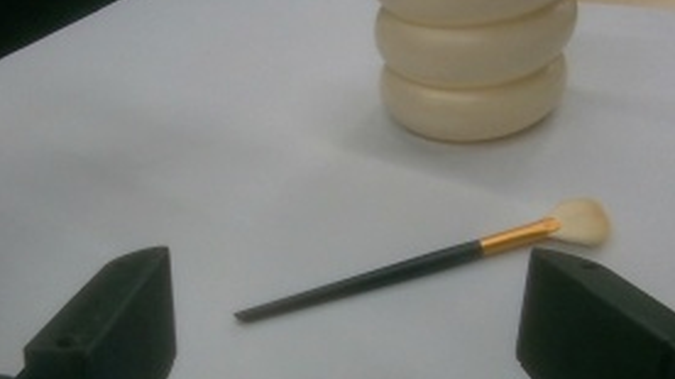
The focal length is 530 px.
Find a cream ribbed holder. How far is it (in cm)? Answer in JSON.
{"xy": [475, 15], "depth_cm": 24.1}
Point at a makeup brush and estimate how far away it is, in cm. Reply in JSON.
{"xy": [573, 223], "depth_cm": 22.6}
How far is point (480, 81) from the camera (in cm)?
26.2
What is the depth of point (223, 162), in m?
0.327
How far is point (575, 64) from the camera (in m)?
0.332
